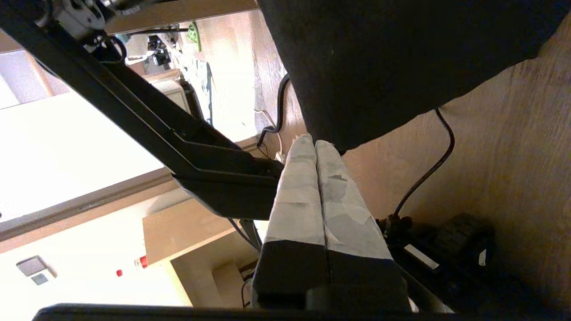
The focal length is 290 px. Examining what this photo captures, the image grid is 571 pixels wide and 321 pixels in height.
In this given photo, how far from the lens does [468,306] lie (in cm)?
45.1

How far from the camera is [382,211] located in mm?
895

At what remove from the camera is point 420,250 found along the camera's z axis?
549 mm

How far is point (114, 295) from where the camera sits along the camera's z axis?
1.642m

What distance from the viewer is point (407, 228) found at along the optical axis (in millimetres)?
620

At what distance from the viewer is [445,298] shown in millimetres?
463

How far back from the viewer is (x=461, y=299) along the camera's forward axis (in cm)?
46.3

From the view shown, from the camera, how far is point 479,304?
456 mm
